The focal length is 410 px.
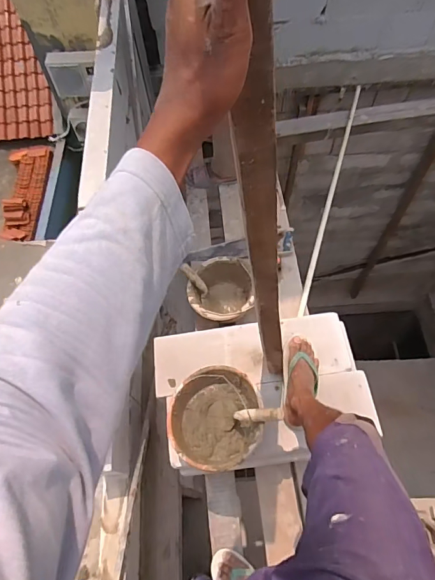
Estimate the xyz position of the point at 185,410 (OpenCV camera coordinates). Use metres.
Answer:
(-0.086, 0.330, 1.112)

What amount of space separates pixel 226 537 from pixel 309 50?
2412 millimetres

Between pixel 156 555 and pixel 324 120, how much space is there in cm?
221.3

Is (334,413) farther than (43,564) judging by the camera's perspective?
Yes

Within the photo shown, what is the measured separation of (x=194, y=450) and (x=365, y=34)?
7.683 feet

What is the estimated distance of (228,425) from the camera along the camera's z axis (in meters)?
1.08

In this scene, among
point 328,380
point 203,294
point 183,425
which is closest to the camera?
point 183,425

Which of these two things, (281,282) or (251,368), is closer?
(251,368)

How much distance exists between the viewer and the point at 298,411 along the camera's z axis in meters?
1.05

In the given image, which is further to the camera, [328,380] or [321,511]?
[328,380]

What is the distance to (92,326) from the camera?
0.26m

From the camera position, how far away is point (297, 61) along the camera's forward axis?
2.34 metres

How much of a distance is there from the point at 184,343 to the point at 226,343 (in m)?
0.13

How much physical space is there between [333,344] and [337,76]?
1910 mm

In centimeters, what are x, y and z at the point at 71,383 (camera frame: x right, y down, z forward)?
(-8.6, 5.5, 24.1)

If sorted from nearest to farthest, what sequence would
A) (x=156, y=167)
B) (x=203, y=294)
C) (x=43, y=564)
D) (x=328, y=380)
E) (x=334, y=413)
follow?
(x=43, y=564) < (x=156, y=167) < (x=334, y=413) < (x=328, y=380) < (x=203, y=294)

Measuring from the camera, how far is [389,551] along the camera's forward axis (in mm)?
523

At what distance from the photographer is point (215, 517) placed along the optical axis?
1.26m

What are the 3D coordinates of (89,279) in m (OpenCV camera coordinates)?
(-0.081, -0.007, 0.259)

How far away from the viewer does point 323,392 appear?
122.9 centimetres

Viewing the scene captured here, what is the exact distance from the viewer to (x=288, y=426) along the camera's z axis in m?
1.15

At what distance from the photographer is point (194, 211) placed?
188.5cm

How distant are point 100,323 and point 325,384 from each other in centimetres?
108.9
